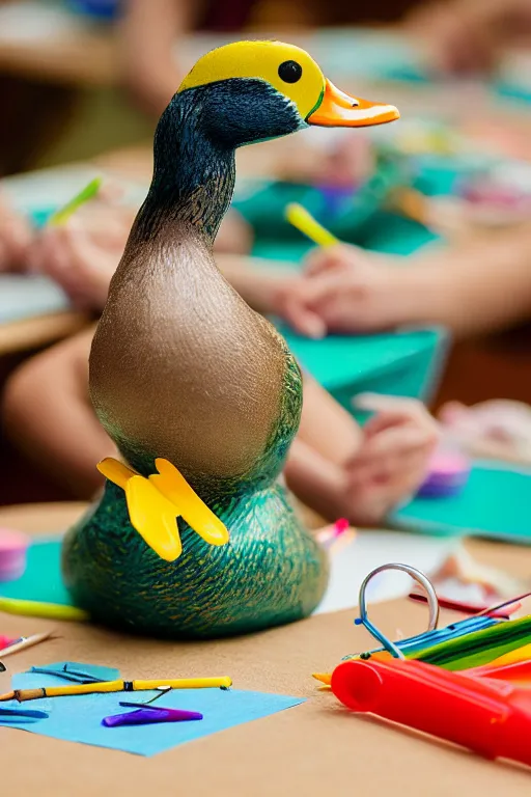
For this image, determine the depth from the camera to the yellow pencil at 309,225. 1.63 meters
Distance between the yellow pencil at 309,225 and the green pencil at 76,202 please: 0.22 meters
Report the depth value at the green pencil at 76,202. 1.50 meters
